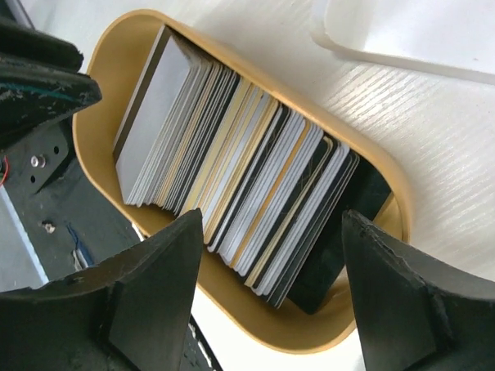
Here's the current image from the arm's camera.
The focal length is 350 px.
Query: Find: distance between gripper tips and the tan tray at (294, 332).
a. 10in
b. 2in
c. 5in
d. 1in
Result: b
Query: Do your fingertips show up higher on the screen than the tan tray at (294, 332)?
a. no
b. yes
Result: b
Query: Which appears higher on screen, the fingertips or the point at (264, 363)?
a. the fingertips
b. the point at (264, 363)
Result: a
